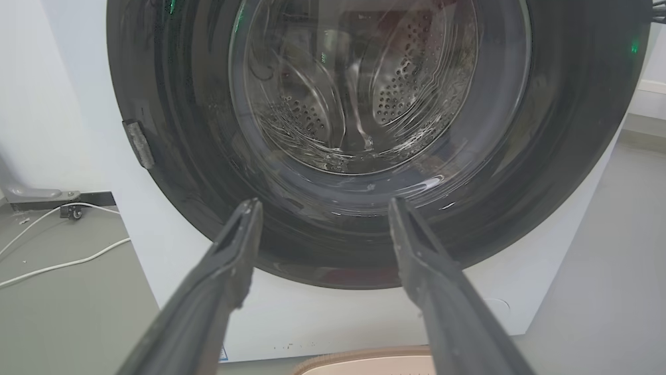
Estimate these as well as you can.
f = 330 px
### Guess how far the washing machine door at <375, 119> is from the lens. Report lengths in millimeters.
416 millimeters.

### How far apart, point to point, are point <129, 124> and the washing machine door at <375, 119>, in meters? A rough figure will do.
0.27 meters.

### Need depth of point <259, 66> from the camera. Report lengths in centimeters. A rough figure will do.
34 centimeters.

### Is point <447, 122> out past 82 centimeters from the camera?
No.

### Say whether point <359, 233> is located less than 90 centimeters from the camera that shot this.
Yes.

